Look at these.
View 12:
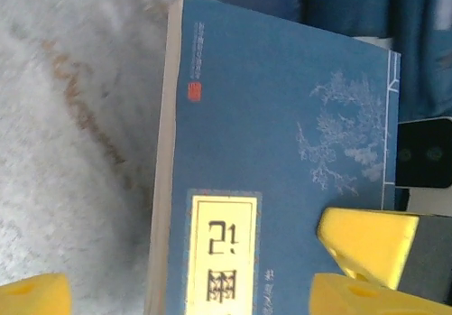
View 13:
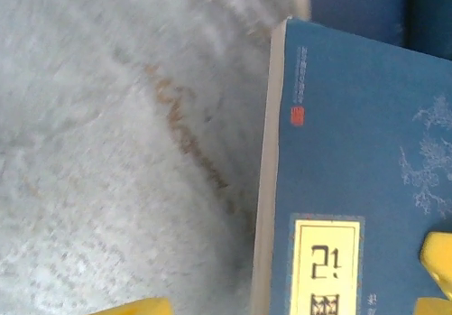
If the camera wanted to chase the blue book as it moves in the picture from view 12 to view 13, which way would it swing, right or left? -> right
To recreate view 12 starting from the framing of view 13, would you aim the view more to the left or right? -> right
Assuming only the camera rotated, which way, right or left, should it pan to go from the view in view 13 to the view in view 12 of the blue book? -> right
